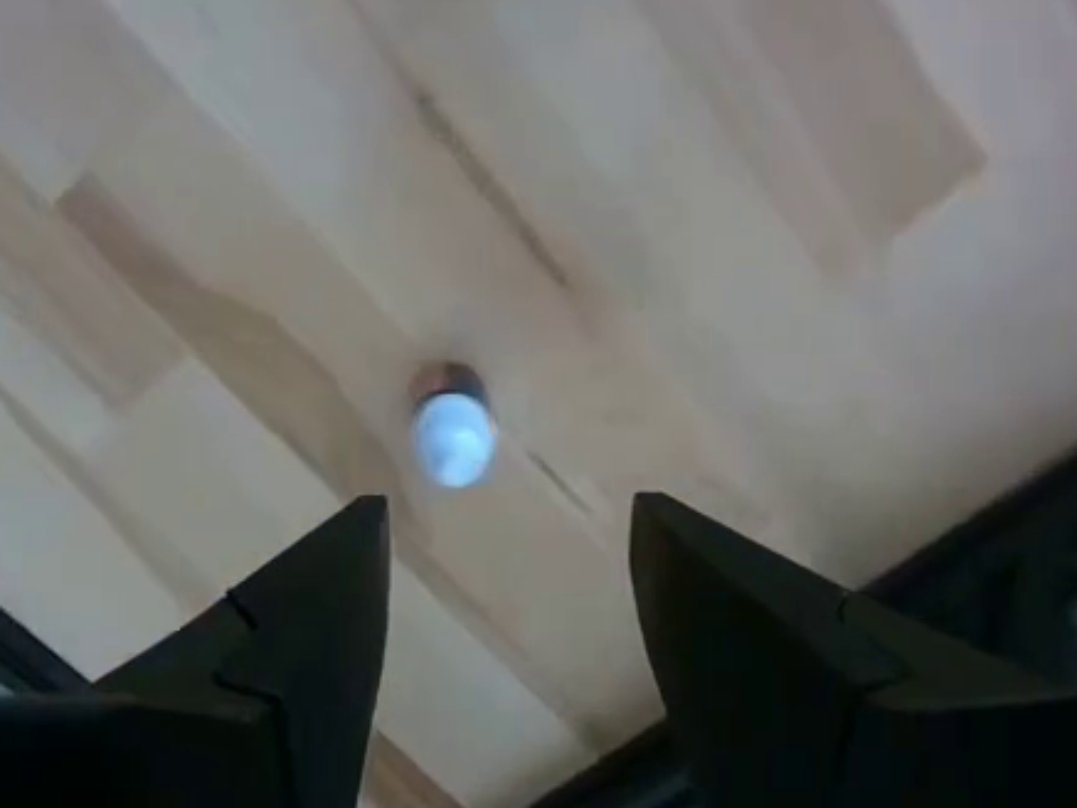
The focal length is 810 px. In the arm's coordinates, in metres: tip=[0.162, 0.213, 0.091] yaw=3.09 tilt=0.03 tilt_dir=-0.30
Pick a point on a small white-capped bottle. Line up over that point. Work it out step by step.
Small white-capped bottle: at (452, 437)
Going straight down, the gripper lands at: (506, 335)
Gap right in the picture ≈ -0.012 m
Gap up in the picture ≈ -0.013 m
Picture right, in the arm's axes = (cos(yaw), sin(yaw)) = (cos(3.09), sin(3.09)) = (-0.999, 0.052)
Picture up, in the arm's axes = (-sin(yaw), cos(yaw)) = (-0.052, -0.999)
Move = gap right × picture right + gap up × picture up = -0.012 × (-0.999, 0.052) + (-0.013) × (-0.052, -0.999) = (0.013, 0.012) m
New position = tip + move = (0.162, 0.213) + (0.013, 0.012) = (0.175, 0.225) m
Length of the move = √(0.013² + 0.012²) = 0.018 m
Already lined up (within 0.02 m)? 0.018 < 0.02, so yes
